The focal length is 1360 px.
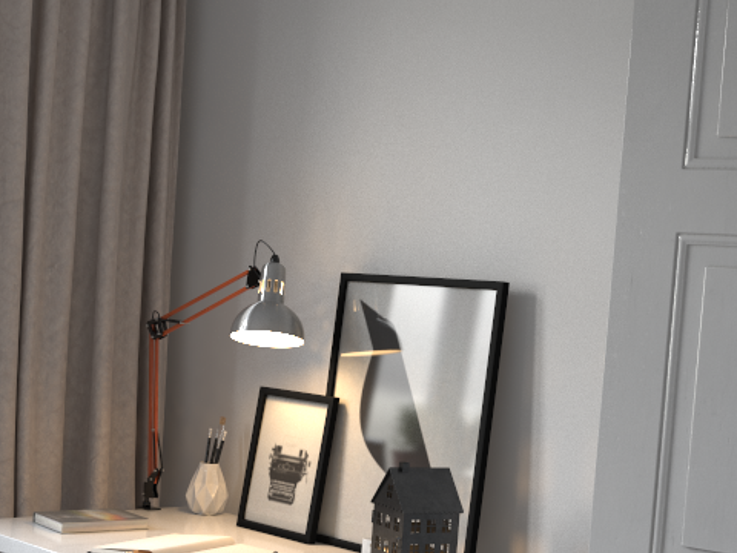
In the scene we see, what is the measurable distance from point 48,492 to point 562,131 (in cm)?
155

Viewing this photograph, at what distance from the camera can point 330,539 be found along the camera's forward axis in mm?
3036

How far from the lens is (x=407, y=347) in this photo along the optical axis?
117 inches

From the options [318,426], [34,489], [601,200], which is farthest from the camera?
[34,489]

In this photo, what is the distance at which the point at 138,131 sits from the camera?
356cm

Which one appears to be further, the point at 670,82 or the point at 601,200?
the point at 601,200

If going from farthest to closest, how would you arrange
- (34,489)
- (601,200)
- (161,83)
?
(161,83) → (34,489) → (601,200)

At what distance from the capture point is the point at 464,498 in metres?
2.78

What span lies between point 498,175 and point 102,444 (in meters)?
1.23

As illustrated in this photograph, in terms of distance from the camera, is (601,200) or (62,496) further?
(62,496)

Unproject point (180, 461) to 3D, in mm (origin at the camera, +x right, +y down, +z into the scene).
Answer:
(-495, 489, 3616)

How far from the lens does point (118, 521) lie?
3.06m

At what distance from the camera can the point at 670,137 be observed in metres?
2.40

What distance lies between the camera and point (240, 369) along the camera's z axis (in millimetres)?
3459

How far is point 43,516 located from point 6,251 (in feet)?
2.11

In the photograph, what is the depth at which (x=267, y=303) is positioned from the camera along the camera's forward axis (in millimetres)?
3028

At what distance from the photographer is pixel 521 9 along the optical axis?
287 cm

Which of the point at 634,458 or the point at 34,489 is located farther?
the point at 34,489

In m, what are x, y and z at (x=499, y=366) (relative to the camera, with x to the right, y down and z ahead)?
(0.27, 0.19, 2.84)

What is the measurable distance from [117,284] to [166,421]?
407 mm

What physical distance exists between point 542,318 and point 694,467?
0.54 m

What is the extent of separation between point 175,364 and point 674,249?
168cm

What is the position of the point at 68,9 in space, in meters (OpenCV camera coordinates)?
(-0.72, -0.64, 3.43)
